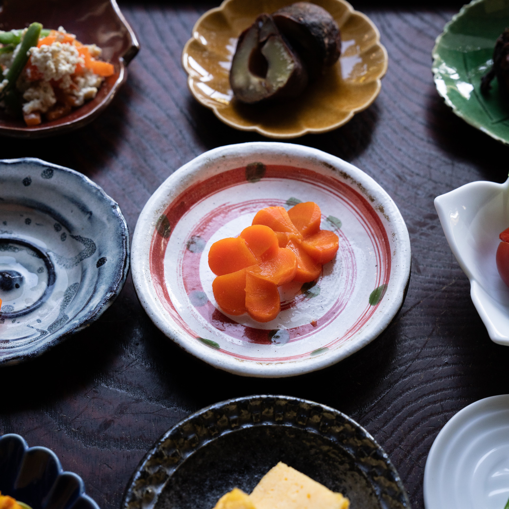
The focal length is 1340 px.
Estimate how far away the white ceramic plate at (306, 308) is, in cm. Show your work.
Edges: (131, 259), (409, 259)
Real size ≈ 11.0 cm
Apparent size = 409 − 131 = 278 px
Depth = focal length × real size ÷ apparent size = 1340 × 11.0 ÷ 278 = 53.0 cm
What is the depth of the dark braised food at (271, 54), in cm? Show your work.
Edges: (264, 13), (264, 99)
Real size ≈ 3.7 cm
Apparent size = 99 − 13 = 86 px
Depth = focal length × real size ÷ apparent size = 1340 × 3.7 ÷ 86 = 57.7 cm
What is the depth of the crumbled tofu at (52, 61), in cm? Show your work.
Edges: (30, 59), (83, 60)
Real size ≈ 2.3 cm
Apparent size = √((83 − 30)² + (60 − 59)²) = 53 px
Depth = focal length × real size ÷ apparent size = 1340 × 2.3 ÷ 53 = 58.2 cm
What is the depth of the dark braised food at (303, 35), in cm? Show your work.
Edges: (279, 8), (321, 74)
Real size ≈ 3.3 cm
Apparent size = √((321 − 279)² + (74 − 8)²) = 78 px
Depth = focal length × real size ÷ apparent size = 1340 × 3.3 ÷ 78 = 56.7 cm
